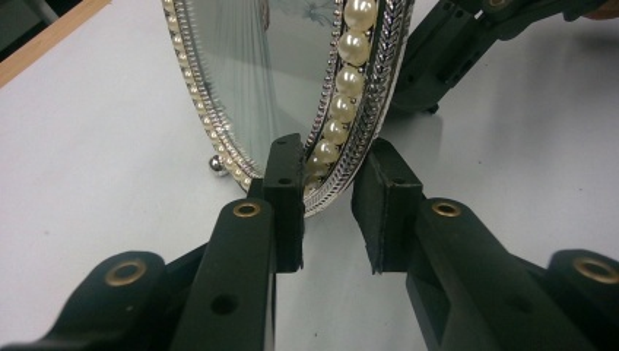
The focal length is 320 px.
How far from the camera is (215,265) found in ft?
0.193

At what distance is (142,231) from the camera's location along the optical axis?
16.8cm

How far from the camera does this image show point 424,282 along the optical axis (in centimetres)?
7.3

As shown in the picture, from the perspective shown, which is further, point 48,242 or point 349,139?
point 48,242

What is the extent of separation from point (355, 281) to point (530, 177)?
3.82 inches

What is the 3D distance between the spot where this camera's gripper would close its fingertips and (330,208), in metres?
0.055

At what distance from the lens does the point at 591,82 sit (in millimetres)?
175

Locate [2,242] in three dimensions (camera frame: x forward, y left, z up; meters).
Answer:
(0.180, 0.176, -0.038)

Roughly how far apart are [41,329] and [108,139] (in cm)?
11.9

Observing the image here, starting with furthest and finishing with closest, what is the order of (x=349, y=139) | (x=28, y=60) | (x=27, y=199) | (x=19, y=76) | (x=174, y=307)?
(x=28, y=60) → (x=19, y=76) → (x=27, y=199) → (x=349, y=139) → (x=174, y=307)

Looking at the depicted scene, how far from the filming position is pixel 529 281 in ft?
0.178

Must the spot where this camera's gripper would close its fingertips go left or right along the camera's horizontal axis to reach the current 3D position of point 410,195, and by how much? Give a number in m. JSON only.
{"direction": "right", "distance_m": 0.020}

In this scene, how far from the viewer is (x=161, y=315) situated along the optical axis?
2.22 inches

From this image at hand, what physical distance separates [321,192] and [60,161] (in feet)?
0.667

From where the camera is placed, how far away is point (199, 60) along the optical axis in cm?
13.8

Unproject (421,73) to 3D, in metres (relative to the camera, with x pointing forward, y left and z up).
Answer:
(0.123, -0.044, 0.040)

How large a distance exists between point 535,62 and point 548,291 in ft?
0.606

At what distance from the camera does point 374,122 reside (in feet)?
0.284

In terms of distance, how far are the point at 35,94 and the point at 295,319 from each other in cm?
29.0

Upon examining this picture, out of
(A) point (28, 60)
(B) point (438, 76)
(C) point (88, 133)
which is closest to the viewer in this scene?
(B) point (438, 76)

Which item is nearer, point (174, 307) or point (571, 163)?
point (174, 307)

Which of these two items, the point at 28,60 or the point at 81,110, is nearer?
the point at 81,110

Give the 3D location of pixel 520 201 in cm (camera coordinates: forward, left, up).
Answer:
(14.4, -9.6, -1.2)

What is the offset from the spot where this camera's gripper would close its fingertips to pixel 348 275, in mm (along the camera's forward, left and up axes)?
(30, -12, -48)

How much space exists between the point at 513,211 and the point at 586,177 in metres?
0.039

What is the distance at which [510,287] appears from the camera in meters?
0.053

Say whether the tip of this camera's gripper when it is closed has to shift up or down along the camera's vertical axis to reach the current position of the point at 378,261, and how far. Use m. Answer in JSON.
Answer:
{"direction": "down", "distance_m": 0.027}
